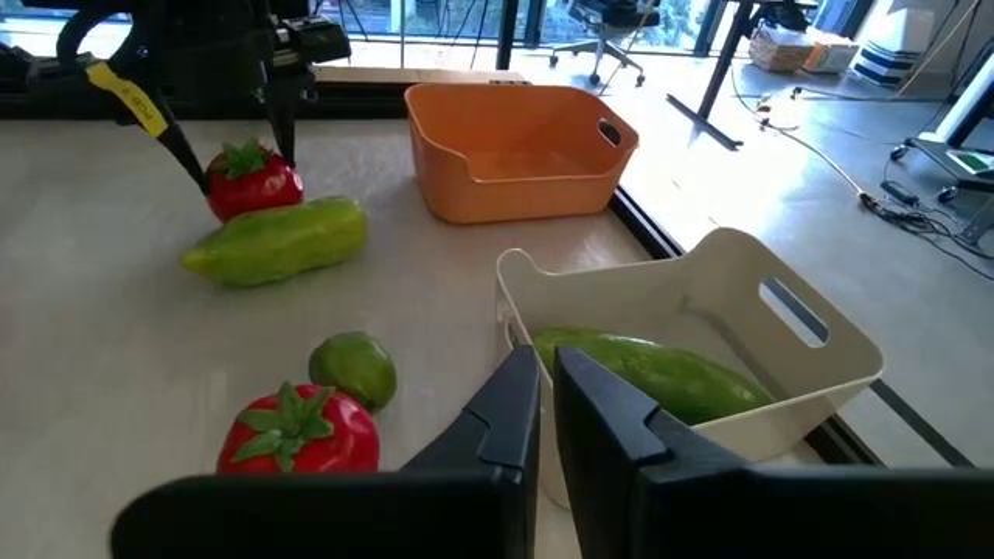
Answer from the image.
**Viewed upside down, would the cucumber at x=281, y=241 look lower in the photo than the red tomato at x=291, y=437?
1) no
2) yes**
2

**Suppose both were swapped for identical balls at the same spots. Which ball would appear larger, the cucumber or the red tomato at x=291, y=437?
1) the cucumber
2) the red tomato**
2

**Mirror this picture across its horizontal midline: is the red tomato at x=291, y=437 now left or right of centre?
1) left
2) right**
1

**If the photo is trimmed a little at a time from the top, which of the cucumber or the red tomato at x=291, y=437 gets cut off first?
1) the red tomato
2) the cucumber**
2

